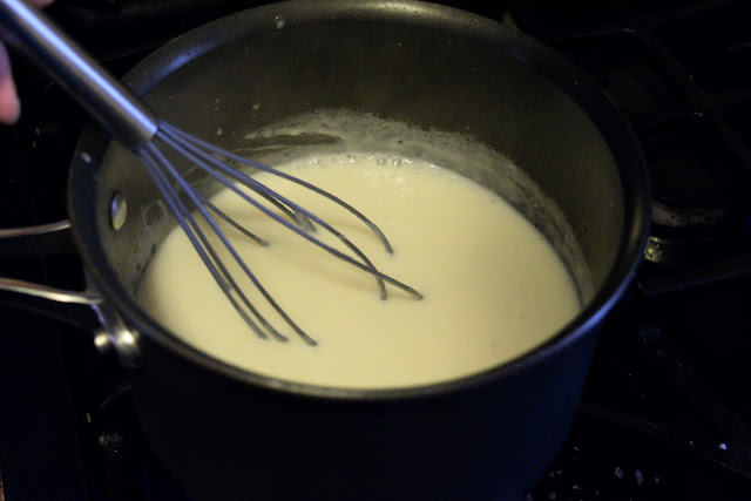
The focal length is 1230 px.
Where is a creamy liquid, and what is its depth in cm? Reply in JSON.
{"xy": [346, 305], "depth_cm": 42.0}
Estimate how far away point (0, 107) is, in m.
0.382
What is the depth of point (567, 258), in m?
0.443
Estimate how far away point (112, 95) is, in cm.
33.8
